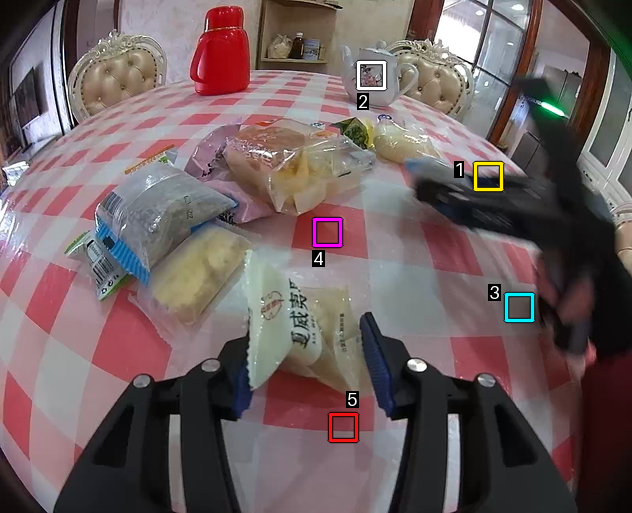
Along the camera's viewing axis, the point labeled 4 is 18.1 centimeters out.
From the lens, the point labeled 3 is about 15.9 centimeters away.
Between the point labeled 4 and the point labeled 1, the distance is 16.4 centimeters.
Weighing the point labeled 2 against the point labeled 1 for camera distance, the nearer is the point labeled 1.
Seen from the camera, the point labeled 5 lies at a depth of 9.8 centimeters.
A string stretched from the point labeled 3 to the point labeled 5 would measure 18.4 centimeters.
